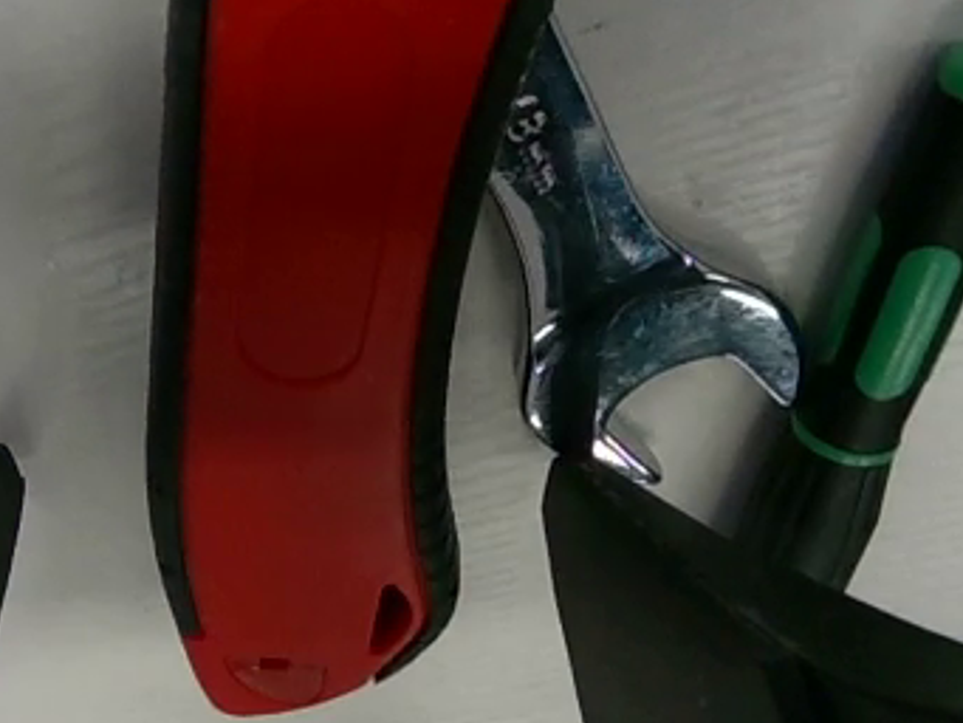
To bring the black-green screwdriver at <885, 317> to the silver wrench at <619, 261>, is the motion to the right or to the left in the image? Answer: left
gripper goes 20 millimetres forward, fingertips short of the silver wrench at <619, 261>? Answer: no
